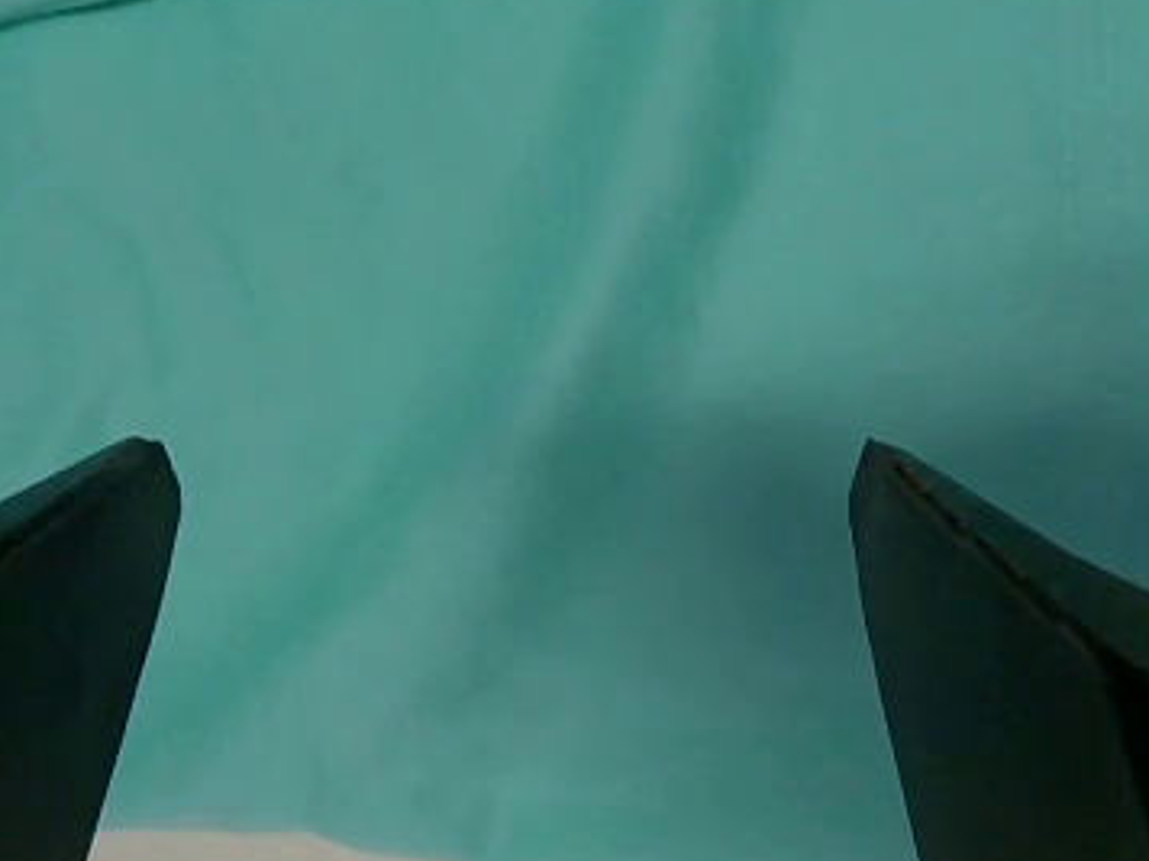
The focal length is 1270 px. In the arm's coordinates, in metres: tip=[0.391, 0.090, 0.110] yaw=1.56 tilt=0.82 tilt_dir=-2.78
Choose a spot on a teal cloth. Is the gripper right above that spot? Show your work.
Teal cloth: at (511, 266)
Where the gripper would land: (718, 358)
Gap right in the image ≈ -0.042 m
Gap up in the image ≈ 0.017 m
Image right, in the arm's axes = (cos(yaw), sin(yaw)) = (cos(1.56), sin(1.56)) = (0.011, 1.000)
Image up, in the arm's axes = (-sin(yaw), cos(yaw)) = (-1.000, 0.011)
Move = gap right × image right + gap up × image up = -0.042 × (0.011, 1.000) + 0.017 × (-1.000, 0.011) = (-0.017, -0.042) m
Target = tip + move = (0.391, 0.090) + (-0.017, -0.042) = (0.374, 0.048) m
Length of the move = √((-0.017)² + (-0.042)²) = 0.045 m
Lined up (within 0.02 m)? 0.045 ≥ 0.02, so no
